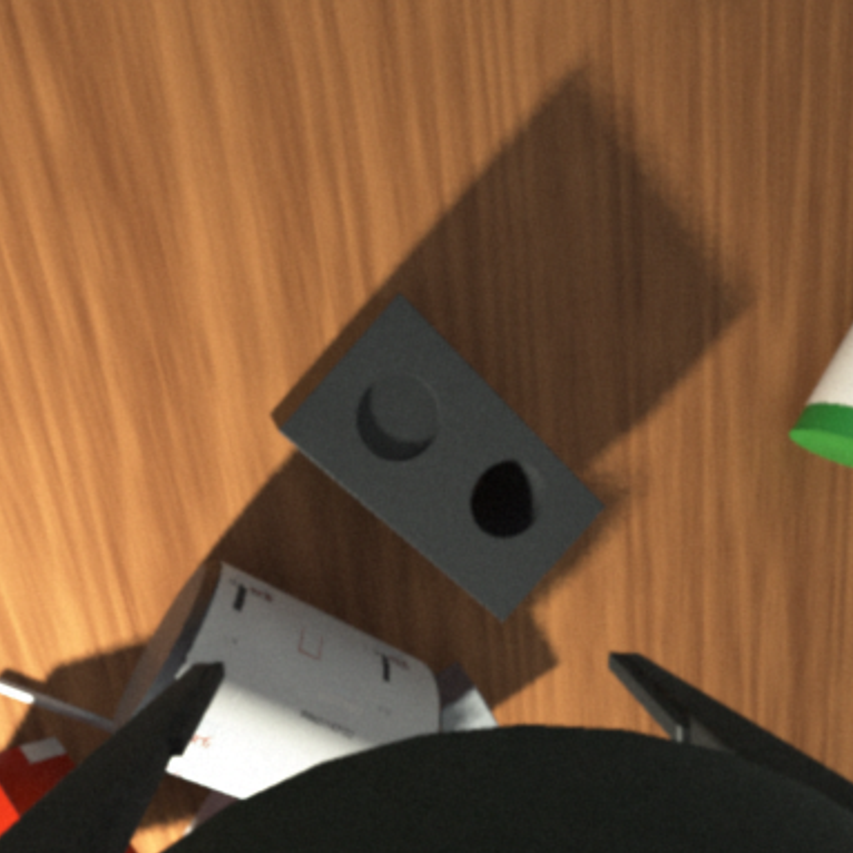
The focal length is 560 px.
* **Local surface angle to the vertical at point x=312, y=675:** 45°
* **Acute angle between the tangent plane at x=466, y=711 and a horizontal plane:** 1°
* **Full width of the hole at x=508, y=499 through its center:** 1.2 inches
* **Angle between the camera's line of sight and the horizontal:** 70°
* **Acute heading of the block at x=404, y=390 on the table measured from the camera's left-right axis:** 44°
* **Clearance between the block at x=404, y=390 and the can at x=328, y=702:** 1.5 inches
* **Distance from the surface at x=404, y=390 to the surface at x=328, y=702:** 4.5 inches
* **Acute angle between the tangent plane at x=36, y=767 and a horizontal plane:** 90°
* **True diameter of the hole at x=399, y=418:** 1.2 inches
